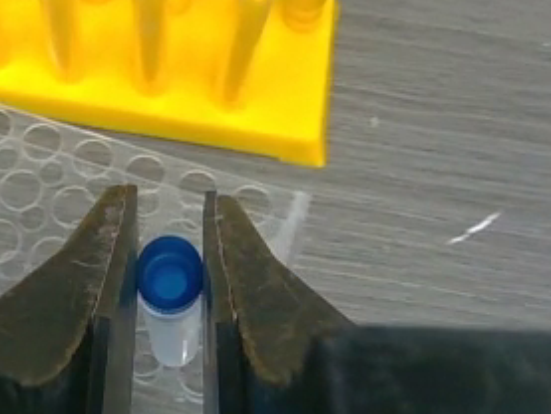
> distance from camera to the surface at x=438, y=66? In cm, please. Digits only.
33.4
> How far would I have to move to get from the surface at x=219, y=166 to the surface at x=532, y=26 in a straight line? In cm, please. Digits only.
15.3
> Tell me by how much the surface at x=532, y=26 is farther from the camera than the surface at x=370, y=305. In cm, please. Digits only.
5.6
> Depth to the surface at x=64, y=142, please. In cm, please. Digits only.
29.8
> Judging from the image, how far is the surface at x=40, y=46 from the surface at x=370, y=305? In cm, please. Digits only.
15.9
